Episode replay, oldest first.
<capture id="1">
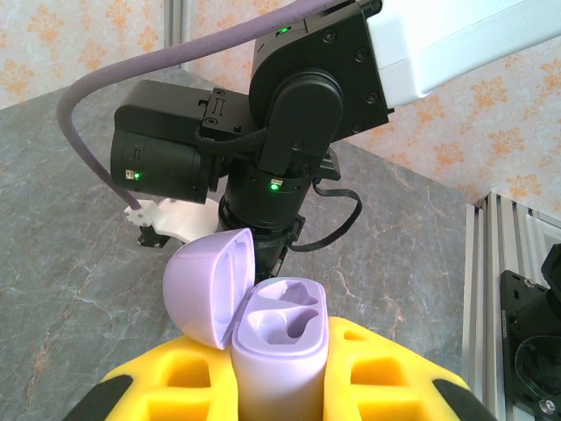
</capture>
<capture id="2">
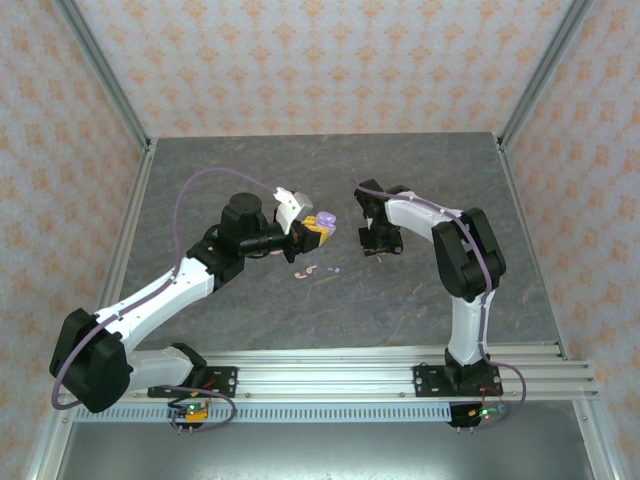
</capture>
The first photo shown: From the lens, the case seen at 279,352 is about 66 mm away.
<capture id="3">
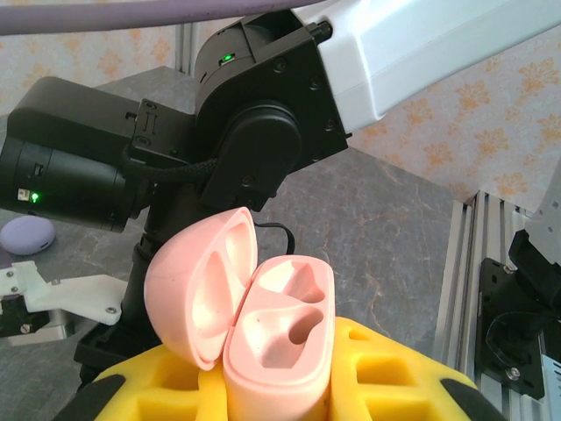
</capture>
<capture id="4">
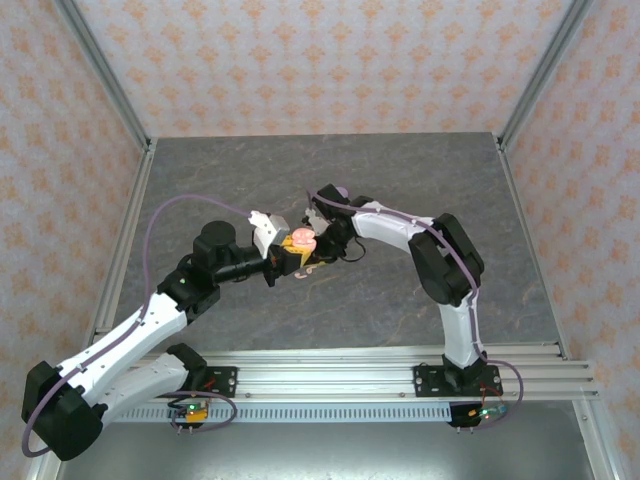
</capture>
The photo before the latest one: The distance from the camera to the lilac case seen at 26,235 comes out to 365 mm.
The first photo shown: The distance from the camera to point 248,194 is 223 mm.
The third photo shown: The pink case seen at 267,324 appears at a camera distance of 73 mm.
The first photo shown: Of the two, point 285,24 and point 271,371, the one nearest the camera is point 271,371.
